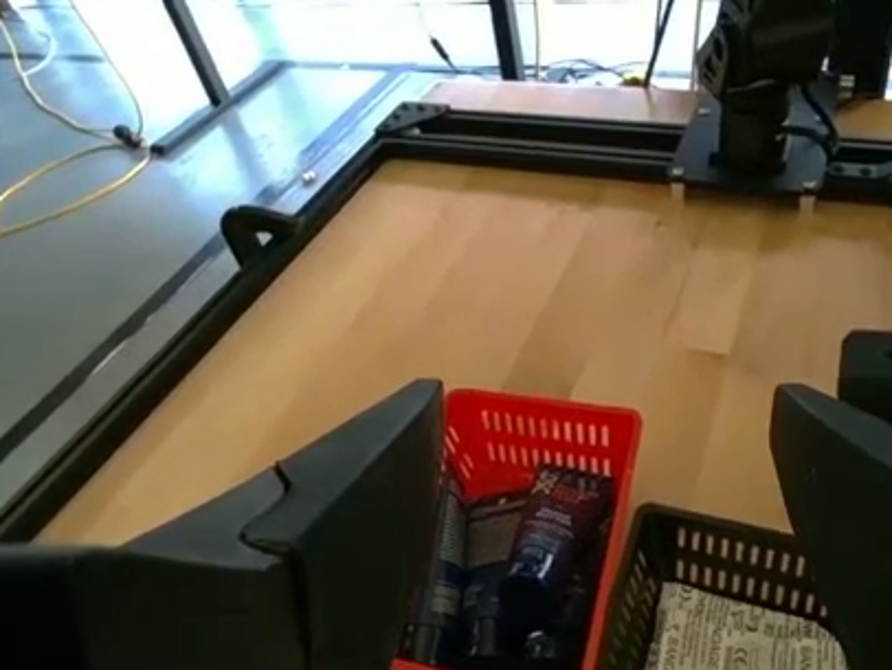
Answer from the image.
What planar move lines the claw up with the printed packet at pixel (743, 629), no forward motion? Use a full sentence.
The alignment correction needed for the printed packet at pixel (743, 629) in the gripper's frame is 3.4 in to the right and 8.4 in down.
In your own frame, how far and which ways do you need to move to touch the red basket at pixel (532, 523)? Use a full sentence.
In the tool frame, the red basket at pixel (532, 523) is offset from the fingertips by 0.6 in to the left, 6.9 in down and 7.7 in forward.
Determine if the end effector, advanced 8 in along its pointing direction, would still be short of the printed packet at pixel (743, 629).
No.
